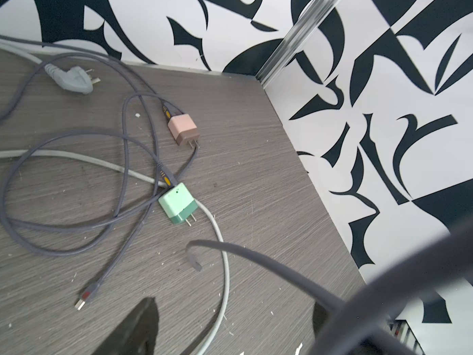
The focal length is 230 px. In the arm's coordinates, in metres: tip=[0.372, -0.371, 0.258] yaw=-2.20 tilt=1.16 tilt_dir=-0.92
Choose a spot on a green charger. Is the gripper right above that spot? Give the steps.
Green charger: pixel (179, 204)
Where the gripper would land: (118, 336)
Error right in the image ≈ 0.036 m
Error up in the image ≈ 0.152 m
Image right, in the arm's axes = (cos(yaw), sin(yaw)) = (cos(-2.20), sin(-2.20)) = (-0.589, -0.808)
Image up, in the arm's axes = (-sin(yaw), cos(yaw)) = (0.808, -0.589)
Move = error right · image right + error up · image up = 0.036 · (-0.589, -0.808) + 0.152 · (0.808, -0.589) = (0.102, -0.119) m
Target = tip + move = (0.372, -0.371) + (0.102, -0.119) = (0.474, -0.490) m
Distance to move = √(0.102² + (-0.119)²) = 0.157 m
Lined up (within 0.02 m)? 0.157 ≥ 0.02, so no
